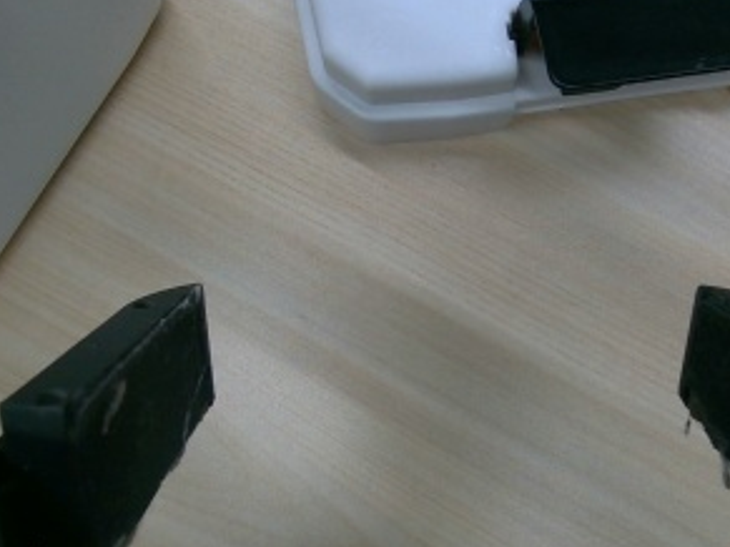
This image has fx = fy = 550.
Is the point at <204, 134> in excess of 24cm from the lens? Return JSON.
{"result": false}
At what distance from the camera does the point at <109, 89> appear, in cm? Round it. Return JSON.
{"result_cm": 17}
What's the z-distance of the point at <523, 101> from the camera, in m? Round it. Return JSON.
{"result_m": 0.15}
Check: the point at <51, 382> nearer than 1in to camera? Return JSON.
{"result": false}
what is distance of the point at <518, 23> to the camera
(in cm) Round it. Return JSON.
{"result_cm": 14}
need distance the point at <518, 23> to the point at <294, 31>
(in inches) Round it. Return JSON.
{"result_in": 3}
